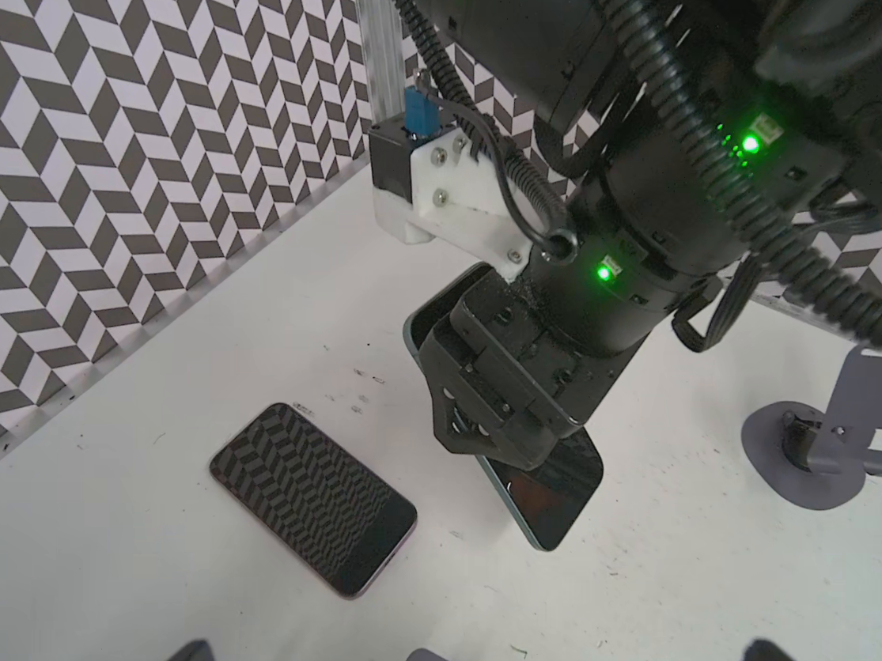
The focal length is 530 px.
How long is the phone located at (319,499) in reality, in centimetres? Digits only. 14.5
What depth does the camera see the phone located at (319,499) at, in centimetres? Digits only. 36.9
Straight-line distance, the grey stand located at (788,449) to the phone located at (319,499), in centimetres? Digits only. 34.1
